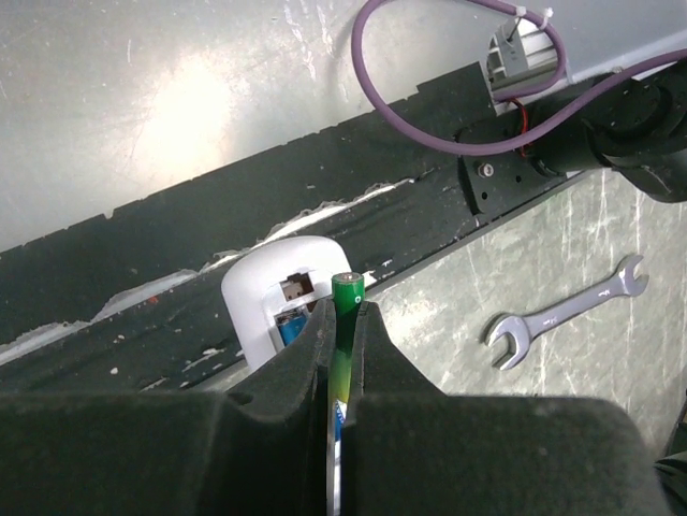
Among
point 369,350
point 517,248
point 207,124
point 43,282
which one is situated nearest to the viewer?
point 369,350

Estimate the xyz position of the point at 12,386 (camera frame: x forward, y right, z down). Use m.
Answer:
(0.258, -0.178, 0.069)

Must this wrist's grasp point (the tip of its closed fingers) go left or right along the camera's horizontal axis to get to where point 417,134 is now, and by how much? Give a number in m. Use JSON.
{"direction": "right", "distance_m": 0.049}

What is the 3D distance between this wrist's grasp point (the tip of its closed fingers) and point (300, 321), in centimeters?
1.7

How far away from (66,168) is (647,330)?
1.834 ft

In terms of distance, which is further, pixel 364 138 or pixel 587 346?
pixel 587 346

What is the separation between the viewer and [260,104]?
30.0 centimetres

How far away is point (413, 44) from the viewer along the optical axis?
342 mm

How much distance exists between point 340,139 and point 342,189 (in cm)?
3.5

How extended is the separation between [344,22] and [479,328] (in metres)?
0.26

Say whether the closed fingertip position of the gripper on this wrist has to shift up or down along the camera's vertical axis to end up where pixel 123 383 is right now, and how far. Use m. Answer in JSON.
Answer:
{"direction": "down", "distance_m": 0.056}

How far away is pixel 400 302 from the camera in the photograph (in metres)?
0.36

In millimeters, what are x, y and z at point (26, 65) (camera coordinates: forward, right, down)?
(249, -165, -100)

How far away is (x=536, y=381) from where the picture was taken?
16.90 inches

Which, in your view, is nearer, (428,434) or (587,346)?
(428,434)

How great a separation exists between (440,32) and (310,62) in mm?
112

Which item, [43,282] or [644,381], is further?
[644,381]

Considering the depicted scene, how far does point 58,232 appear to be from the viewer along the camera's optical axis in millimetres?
259

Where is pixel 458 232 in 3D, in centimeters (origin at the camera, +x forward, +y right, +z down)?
(37.7, 9.5, -2.1)

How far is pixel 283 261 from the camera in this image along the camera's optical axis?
15.0 centimetres

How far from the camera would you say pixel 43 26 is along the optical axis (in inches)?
9.86

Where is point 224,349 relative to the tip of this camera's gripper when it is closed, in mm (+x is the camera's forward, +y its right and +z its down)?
(156, -78, 41)

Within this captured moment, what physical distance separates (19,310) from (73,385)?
51 mm

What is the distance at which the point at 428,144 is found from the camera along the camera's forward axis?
319 millimetres

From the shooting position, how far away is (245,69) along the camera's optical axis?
294mm

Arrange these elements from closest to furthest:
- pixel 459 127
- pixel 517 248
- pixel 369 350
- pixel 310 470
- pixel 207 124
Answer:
pixel 310 470 → pixel 369 350 → pixel 207 124 → pixel 459 127 → pixel 517 248

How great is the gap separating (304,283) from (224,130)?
0.18 meters
